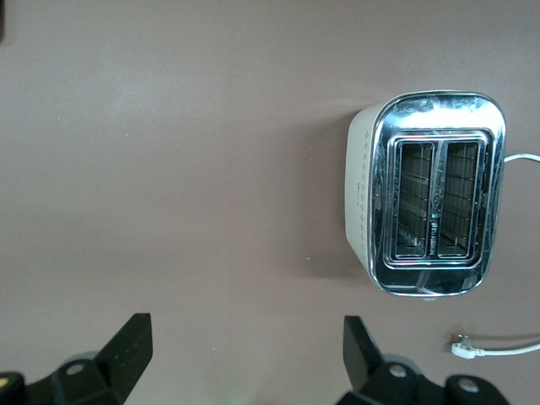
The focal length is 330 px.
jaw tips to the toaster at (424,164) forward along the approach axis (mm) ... 238
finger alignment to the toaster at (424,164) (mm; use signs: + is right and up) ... (197, 80)
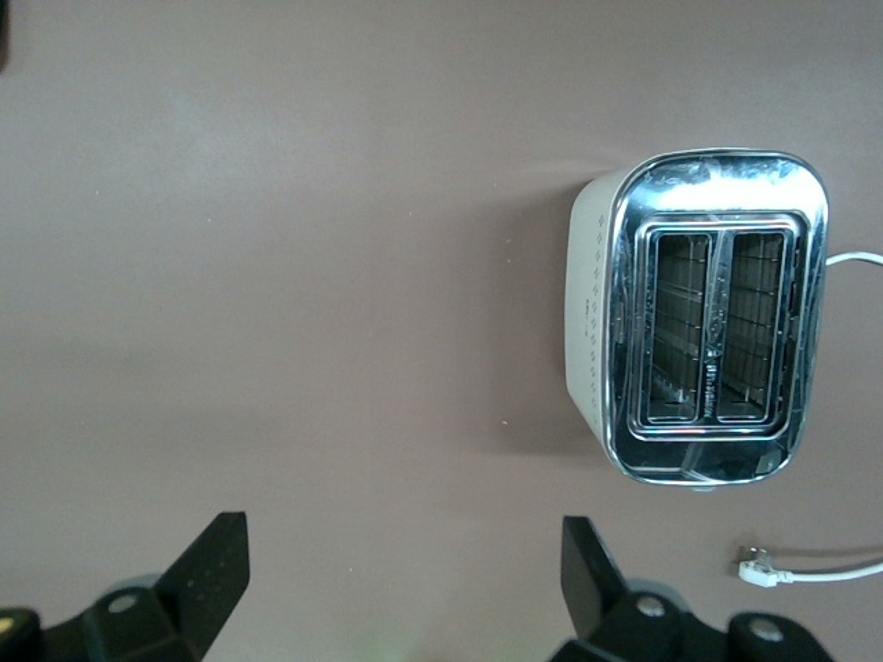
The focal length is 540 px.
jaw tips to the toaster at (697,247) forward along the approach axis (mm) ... 233
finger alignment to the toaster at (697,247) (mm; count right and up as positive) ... (196, 95)
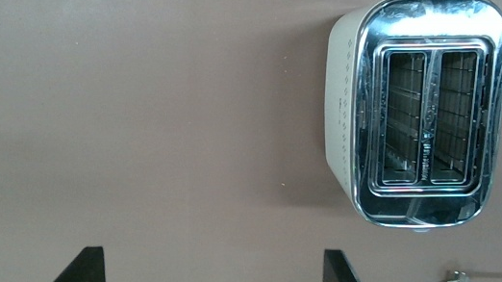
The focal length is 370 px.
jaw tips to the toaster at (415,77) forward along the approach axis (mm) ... 238
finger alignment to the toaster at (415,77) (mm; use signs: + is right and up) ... (197, 80)
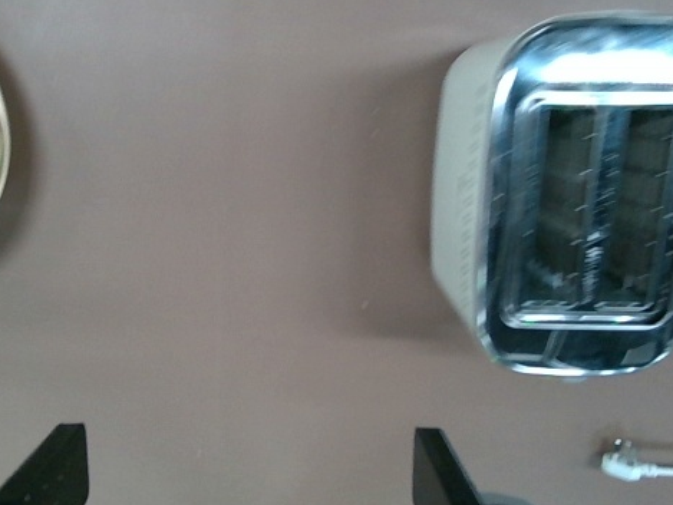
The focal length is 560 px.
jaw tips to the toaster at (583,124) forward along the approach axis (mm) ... 224
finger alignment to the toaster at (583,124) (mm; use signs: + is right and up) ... (211, 112)
